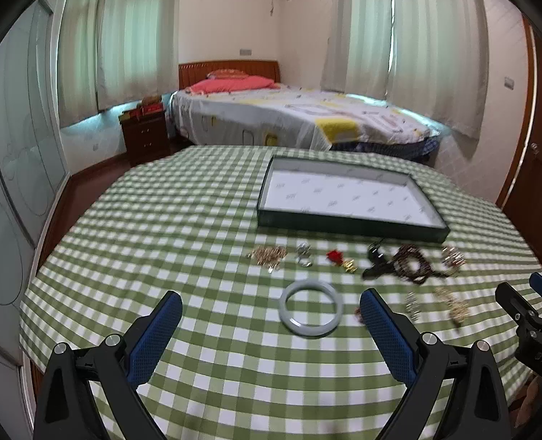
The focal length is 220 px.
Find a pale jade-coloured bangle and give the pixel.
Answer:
(311, 308)

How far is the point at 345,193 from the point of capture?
41.9 centimetres

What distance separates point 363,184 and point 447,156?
1.618 m

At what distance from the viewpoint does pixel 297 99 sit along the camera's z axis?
1211 mm

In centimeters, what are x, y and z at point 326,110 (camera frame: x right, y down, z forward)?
(24.7, -49.4, 88.7)

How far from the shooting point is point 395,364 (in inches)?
2.51

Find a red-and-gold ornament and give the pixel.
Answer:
(339, 259)

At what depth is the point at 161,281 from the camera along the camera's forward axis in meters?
0.243

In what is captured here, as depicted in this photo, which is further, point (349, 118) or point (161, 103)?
point (161, 103)

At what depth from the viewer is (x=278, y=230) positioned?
0.326 m

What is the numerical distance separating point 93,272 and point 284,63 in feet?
10.243

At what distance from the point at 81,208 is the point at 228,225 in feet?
5.699

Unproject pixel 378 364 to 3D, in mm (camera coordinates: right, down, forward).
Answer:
(107, 141, 165)

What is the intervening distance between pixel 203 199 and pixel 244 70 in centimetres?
266.7

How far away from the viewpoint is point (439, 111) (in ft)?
3.914

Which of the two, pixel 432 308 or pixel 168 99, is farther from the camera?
pixel 168 99

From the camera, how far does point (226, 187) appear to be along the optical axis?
43.0cm

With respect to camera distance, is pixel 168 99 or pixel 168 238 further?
pixel 168 99

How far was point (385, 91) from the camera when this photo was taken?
1.577 m
